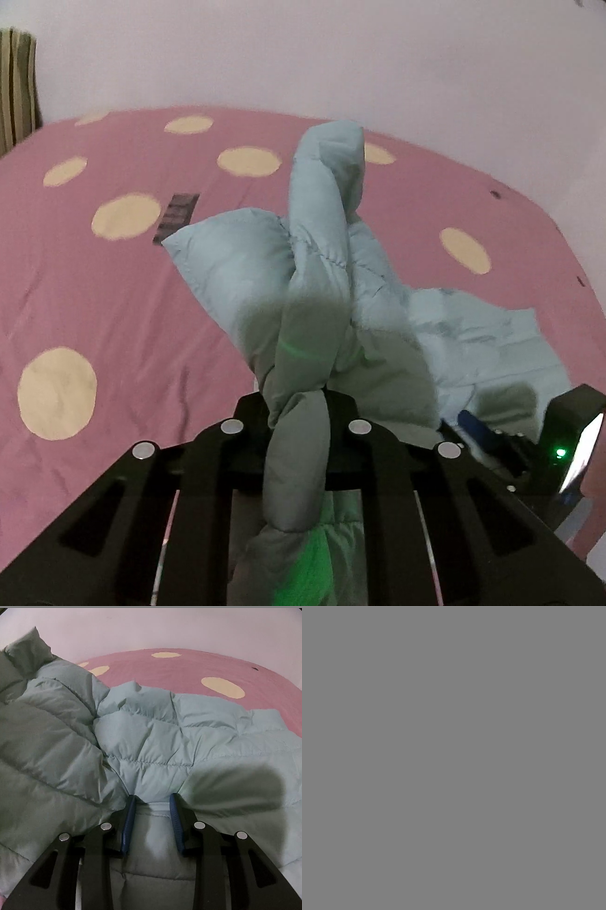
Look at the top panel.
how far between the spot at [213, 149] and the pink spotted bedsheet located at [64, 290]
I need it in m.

0.362m

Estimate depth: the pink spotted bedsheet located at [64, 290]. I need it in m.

0.250m

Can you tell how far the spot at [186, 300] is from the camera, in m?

0.279m

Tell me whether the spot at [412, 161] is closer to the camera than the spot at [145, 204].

no

